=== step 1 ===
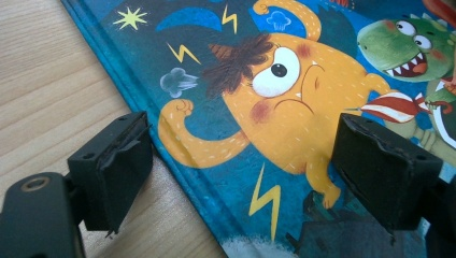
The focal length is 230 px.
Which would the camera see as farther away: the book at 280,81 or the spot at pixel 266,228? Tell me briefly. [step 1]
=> The book at 280,81 is further.
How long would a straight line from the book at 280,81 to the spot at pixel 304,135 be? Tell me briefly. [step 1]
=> Roughly 0.03 m in a straight line.
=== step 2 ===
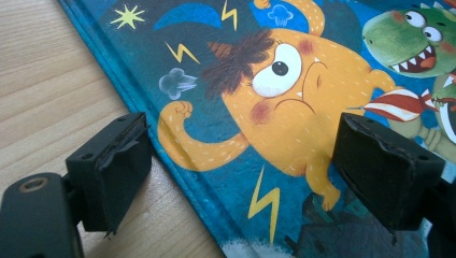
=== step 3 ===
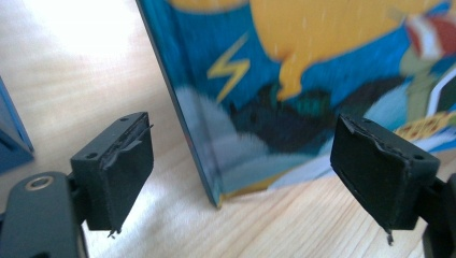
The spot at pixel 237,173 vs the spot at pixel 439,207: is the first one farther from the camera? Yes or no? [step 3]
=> Yes
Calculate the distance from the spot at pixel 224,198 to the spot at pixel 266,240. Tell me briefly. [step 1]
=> Somewhere around 0.02 m.
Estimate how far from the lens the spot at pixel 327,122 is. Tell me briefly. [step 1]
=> 0.11 m or so.
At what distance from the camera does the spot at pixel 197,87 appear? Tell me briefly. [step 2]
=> 0.10 m, roughly.
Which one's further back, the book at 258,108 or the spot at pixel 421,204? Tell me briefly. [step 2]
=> That would be the book at 258,108.
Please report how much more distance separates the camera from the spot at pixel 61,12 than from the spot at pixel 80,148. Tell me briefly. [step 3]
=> 0.06 m.
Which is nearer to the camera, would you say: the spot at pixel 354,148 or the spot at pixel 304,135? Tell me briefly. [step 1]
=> Pretty sure it's the spot at pixel 354,148.
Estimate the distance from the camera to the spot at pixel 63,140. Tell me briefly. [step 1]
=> That's 0.10 m.
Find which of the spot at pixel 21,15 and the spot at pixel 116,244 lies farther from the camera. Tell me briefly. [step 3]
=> I think the spot at pixel 21,15.
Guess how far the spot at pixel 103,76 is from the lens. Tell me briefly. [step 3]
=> 0.17 m.
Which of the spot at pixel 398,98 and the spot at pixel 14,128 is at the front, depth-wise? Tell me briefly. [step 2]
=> That would be the spot at pixel 14,128.
